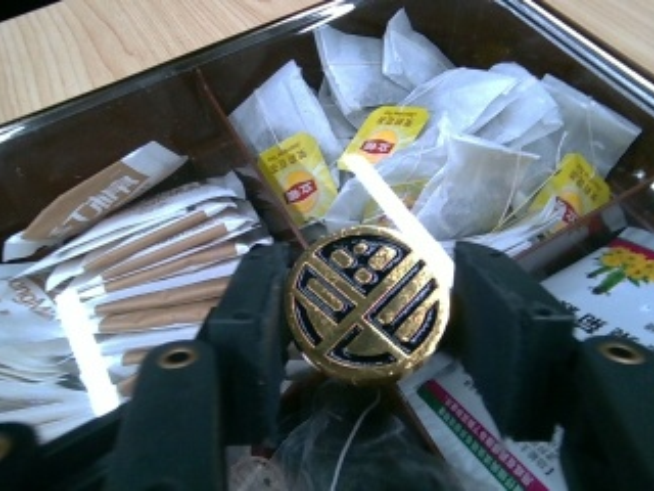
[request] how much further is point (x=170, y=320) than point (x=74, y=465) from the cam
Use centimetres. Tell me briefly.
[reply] It's 6.7 centimetres deeper.
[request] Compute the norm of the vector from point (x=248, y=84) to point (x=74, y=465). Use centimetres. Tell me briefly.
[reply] It's about 15.4 centimetres.
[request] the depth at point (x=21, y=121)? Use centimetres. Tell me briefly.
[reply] Maybe 15.1 centimetres.
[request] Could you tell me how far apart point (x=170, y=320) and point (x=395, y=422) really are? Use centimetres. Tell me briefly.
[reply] approx 6.8 centimetres
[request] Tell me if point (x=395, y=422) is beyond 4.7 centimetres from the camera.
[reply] Yep.
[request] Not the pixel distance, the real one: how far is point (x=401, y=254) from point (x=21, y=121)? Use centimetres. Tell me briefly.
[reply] About 14.1 centimetres, straight-line.
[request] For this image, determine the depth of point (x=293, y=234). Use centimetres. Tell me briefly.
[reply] Close to 13.8 centimetres.
